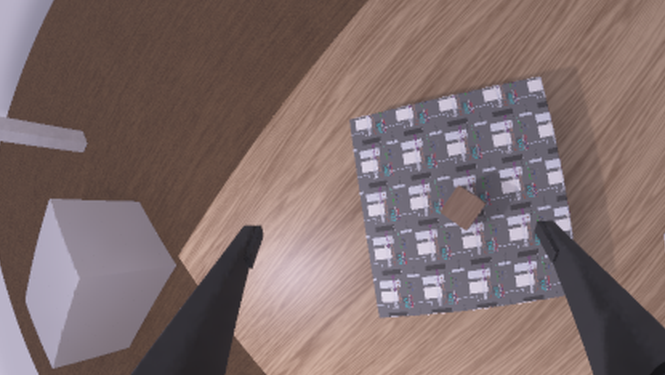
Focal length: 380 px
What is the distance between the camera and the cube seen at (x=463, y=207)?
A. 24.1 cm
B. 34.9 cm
B
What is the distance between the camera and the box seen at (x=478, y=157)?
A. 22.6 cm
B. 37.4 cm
B
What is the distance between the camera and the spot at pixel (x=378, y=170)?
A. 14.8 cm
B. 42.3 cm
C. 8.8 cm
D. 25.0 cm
B
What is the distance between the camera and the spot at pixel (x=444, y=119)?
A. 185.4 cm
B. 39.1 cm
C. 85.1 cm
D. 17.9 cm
B
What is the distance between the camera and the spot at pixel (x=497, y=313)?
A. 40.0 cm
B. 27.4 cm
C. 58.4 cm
A
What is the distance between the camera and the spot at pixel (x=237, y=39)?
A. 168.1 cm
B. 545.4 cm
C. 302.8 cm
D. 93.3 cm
A
